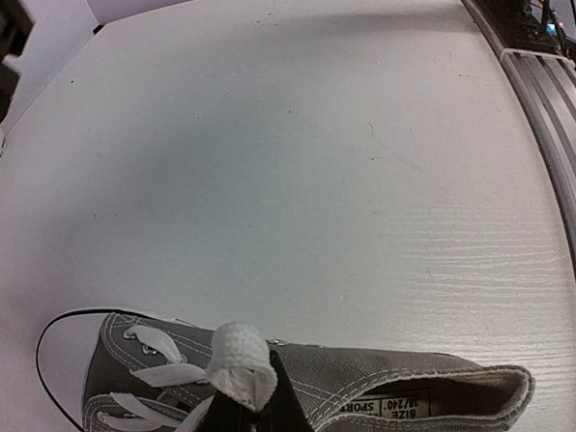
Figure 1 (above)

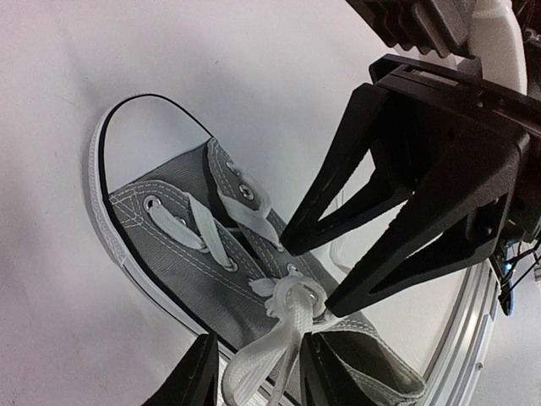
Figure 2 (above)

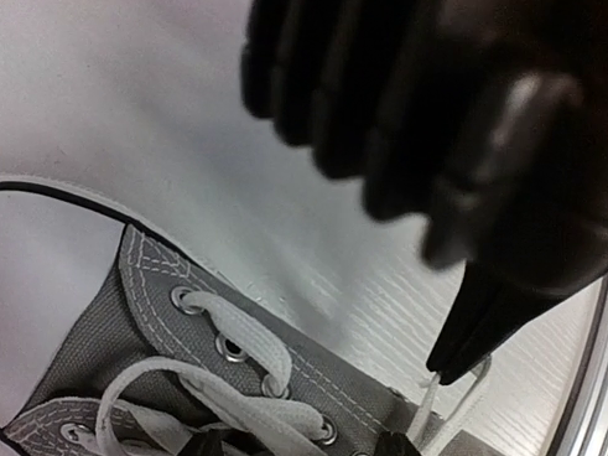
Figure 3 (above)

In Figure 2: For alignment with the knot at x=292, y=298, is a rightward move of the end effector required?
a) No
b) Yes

b) Yes

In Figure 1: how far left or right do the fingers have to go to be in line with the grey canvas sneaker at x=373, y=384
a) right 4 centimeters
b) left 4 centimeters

a) right 4 centimeters

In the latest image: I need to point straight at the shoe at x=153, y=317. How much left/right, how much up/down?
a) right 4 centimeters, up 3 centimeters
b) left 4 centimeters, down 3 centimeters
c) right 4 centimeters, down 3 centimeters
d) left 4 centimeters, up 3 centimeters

d) left 4 centimeters, up 3 centimeters

